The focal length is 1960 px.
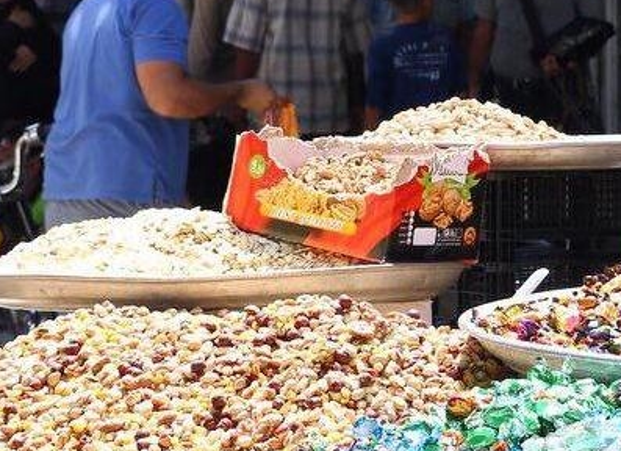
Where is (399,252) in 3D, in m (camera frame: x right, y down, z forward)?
(0.22, 0.07, 4.76)

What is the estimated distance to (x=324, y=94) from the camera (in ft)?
30.8

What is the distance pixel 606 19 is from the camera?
10.1 meters

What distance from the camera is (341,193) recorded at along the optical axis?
16.1ft

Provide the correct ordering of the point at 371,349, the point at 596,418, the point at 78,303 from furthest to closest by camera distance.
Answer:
1. the point at 78,303
2. the point at 371,349
3. the point at 596,418

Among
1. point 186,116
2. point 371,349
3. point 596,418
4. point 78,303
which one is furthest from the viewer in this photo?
point 186,116

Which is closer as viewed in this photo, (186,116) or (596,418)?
(596,418)

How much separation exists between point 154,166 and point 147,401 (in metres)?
3.24

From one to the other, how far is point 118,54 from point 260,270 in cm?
248

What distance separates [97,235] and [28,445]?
1.26 m

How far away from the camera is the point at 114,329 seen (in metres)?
4.54

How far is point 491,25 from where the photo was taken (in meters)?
9.92

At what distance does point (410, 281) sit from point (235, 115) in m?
4.97

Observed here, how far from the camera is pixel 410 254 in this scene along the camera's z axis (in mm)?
4766

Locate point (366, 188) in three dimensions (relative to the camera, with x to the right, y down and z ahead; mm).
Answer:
(140, -92, 4884)

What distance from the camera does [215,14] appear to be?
33.3 feet

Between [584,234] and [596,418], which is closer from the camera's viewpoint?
[596,418]

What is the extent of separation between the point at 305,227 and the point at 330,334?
72cm

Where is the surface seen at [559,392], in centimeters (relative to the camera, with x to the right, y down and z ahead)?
(44, 29, 348)

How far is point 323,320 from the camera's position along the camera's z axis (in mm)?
4386

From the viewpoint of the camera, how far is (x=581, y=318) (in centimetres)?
378

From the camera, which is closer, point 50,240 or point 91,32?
point 50,240

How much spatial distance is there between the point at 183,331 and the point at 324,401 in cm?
61
